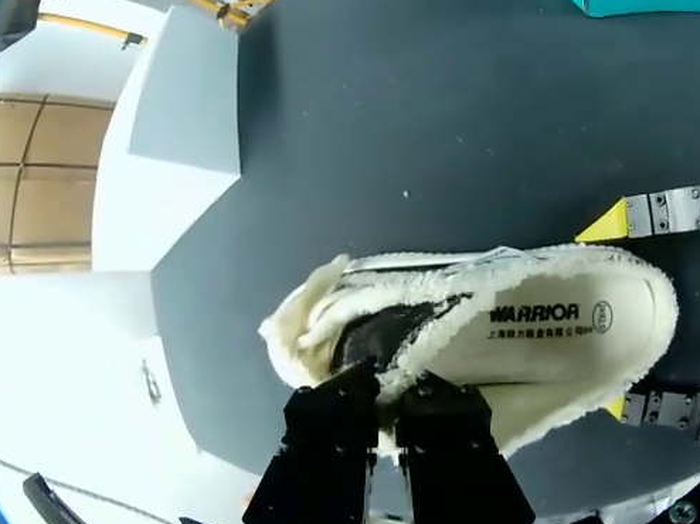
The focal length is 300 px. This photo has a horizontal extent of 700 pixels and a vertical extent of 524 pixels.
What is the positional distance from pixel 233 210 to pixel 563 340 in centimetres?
32.2

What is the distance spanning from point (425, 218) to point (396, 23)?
18.3 centimetres

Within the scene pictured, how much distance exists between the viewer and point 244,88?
315 millimetres

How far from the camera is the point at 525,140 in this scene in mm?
154

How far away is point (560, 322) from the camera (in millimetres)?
122

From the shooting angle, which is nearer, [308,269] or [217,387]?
[308,269]

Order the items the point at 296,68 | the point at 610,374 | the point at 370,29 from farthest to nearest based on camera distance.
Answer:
the point at 296,68
the point at 370,29
the point at 610,374

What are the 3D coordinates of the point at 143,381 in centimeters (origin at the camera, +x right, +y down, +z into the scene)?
(-75.4, 42.6, 82.5)

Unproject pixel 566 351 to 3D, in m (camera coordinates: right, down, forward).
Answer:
(0.109, 0.048, 0.119)

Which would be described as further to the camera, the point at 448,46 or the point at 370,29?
the point at 370,29

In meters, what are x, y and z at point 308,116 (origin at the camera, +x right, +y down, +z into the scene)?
(-0.041, -0.133, 0.253)

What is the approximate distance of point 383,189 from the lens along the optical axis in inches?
8.34

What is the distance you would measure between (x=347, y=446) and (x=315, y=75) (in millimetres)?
294

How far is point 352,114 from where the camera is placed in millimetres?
226

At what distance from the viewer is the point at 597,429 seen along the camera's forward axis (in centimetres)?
12.3

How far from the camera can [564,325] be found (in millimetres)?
121

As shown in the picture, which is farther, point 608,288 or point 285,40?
point 285,40

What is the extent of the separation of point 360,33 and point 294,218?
0.617 ft

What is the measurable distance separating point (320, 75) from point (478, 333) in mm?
258

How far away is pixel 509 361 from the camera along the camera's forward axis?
132 mm

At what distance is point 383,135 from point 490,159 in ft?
0.274

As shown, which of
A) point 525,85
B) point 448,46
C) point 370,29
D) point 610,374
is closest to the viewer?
point 610,374

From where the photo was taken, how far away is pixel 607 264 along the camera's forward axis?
4.03 inches
